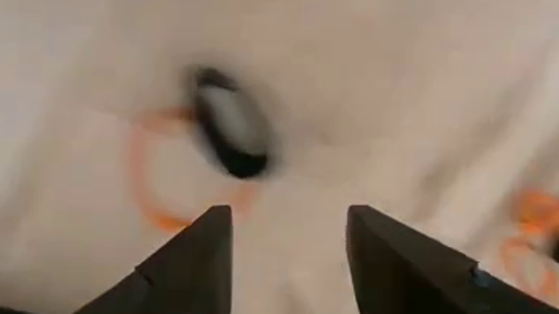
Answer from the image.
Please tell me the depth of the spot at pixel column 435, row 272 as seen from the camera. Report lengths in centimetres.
7.6
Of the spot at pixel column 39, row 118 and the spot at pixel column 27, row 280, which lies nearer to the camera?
spot at pixel column 39, row 118
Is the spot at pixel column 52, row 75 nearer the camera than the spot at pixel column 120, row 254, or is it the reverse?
spot at pixel column 52, row 75
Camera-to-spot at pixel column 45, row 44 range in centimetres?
18.4
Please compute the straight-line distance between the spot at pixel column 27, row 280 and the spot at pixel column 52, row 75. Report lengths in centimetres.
10.8
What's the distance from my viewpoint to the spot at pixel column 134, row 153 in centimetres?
21.8
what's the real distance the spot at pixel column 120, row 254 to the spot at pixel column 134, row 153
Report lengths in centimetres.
5.8
